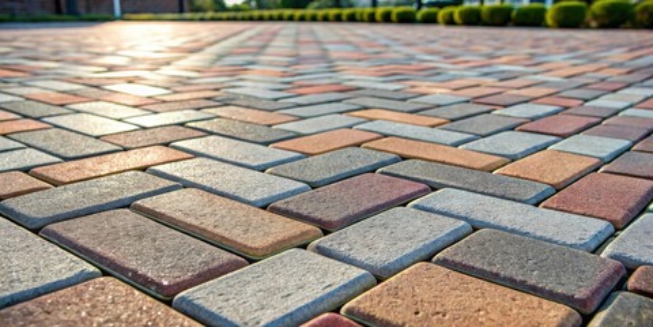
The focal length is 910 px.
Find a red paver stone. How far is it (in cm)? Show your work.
Pixel: (143, 250)
Opposite edges: (45, 228), (244, 266)
Size in the image = sqrt((244 - 45)^2 + (266 - 228)^2) = 203 px
Real size ≈ 19.5 cm
Distance = focal length * real size / size in the image = 910 * 19.5 / 203 = 87.4 cm
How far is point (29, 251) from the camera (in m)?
0.879
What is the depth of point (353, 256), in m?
0.875
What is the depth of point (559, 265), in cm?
86.1
